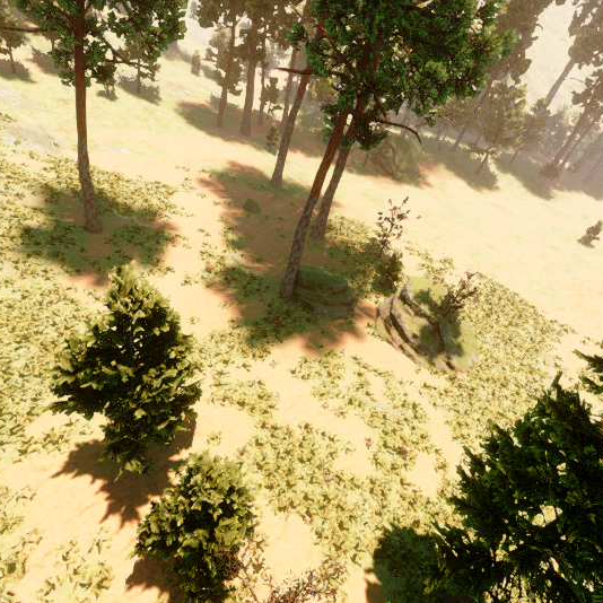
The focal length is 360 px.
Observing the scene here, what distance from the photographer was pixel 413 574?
1400 centimetres

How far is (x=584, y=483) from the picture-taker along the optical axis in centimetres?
924

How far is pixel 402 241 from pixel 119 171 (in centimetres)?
2761

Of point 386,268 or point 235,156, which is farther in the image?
point 235,156

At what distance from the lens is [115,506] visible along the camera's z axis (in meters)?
13.4

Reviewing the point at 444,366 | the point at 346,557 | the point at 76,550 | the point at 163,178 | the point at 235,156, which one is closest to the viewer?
the point at 76,550

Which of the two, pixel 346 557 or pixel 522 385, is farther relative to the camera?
pixel 522 385

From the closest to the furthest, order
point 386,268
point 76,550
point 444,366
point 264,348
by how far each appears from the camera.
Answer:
point 76,550, point 264,348, point 444,366, point 386,268

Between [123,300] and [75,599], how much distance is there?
9.17 metres

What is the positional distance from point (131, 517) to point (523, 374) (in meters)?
25.5

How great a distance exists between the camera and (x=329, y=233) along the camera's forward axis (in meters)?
35.3

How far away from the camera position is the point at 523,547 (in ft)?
33.2

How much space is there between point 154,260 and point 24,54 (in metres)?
35.3

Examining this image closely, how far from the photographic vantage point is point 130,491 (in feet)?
45.6

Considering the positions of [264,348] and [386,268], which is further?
[386,268]

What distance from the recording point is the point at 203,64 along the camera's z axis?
71138 mm

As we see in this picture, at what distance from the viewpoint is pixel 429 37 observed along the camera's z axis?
1491cm

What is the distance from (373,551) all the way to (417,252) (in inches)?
1096

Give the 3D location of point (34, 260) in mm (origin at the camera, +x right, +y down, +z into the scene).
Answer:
(-15311, -2405, 21106)

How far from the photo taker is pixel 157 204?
97.1 feet

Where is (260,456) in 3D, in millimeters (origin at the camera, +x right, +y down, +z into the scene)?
(-1740, 6629, 15791)

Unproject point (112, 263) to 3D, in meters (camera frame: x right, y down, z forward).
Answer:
(-11.98, -2.44, 23.21)

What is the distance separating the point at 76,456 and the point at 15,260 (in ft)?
40.7
